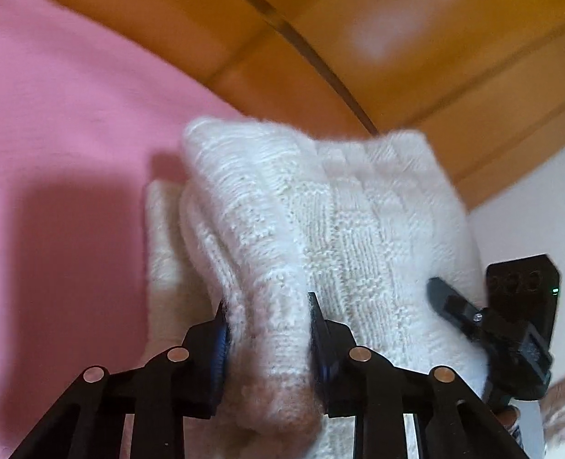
Input: Estimate how far from the lens pixel 298,443 is.
Output: about 8.2 cm
Input: Is it pixel 71,187 or pixel 222,84 that's farther from the camera?
Output: pixel 222,84
Input: From the camera's point of view, is pixel 329,377 more than 10 cm away?
Output: no
